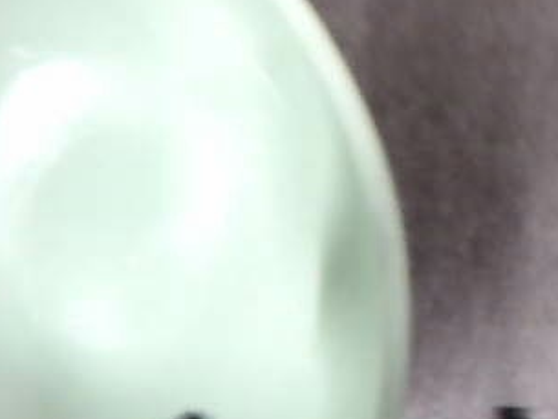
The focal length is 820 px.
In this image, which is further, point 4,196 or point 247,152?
point 4,196

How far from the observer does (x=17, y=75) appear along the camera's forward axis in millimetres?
170

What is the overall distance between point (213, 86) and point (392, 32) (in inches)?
1.35

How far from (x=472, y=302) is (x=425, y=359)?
0.047 ft

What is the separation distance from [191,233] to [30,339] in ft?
0.152

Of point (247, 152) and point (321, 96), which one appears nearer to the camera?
point (321, 96)

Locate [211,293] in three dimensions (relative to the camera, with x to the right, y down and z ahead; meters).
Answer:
(-0.014, 0.017, 0.167)

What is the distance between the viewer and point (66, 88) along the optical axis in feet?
0.562

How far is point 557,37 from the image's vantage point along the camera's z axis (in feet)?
0.465

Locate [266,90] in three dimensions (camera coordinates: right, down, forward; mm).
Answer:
(-2, -20, 144)

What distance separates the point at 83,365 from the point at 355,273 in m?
0.071

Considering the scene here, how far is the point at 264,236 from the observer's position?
160 millimetres

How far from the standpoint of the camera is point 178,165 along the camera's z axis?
0.550 feet

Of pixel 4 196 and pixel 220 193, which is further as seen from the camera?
pixel 4 196

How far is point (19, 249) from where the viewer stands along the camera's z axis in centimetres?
18.4

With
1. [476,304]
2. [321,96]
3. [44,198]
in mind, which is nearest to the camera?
[321,96]

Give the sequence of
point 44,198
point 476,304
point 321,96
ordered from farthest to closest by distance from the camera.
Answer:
1. point 44,198
2. point 476,304
3. point 321,96

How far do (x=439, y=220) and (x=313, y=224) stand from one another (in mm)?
23

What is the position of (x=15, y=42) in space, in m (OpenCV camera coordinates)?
(-0.049, -0.031, 0.163)

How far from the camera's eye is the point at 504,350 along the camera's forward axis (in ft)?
0.484

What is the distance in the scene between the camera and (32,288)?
0.184m

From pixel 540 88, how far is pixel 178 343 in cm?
8.7

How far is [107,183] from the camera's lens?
6.90 inches
